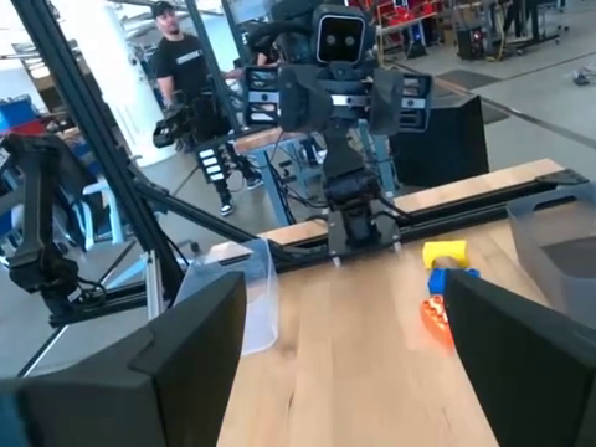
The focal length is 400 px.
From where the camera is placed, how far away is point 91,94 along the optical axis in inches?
24.47

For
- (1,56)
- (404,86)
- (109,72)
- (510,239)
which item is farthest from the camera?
(109,72)

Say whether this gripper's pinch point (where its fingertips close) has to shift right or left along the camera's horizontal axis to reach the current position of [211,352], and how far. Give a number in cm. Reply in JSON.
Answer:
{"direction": "left", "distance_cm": 3.2}

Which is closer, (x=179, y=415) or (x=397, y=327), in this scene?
(x=179, y=415)

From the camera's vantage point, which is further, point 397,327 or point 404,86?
point 397,327

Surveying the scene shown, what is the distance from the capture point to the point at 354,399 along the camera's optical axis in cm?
43.9

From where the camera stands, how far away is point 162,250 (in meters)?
0.725

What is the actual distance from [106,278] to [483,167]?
278.2 centimetres

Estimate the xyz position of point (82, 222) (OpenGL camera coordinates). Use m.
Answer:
(-1.229, 0.005, -2.330)

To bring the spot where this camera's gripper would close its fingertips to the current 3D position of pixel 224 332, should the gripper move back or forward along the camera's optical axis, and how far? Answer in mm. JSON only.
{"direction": "back", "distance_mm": 24}

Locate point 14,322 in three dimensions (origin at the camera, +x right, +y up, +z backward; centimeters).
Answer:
(-193.9, -67.5, -280.2)

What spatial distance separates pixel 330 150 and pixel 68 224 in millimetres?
2154

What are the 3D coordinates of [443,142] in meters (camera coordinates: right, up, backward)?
(0.931, 0.519, -2.503)

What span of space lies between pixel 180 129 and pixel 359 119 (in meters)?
1.709

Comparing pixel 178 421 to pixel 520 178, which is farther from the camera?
pixel 520 178

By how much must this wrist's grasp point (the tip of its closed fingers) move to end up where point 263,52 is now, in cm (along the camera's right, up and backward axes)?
(-5.3, 21.1, -34.3)

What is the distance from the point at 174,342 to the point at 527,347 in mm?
63

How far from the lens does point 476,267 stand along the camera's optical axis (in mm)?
571

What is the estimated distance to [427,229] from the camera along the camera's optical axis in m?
0.679

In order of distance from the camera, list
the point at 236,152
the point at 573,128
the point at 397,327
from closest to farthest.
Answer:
the point at 397,327
the point at 236,152
the point at 573,128

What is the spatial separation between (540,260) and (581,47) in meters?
5.931

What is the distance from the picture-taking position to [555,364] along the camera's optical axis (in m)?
0.065

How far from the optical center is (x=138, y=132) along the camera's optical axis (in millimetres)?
4954

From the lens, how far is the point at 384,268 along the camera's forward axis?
64.4cm

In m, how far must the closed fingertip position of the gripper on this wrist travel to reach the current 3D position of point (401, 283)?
0.510

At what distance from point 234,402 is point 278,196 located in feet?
5.318

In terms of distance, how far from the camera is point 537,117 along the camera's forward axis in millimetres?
3467
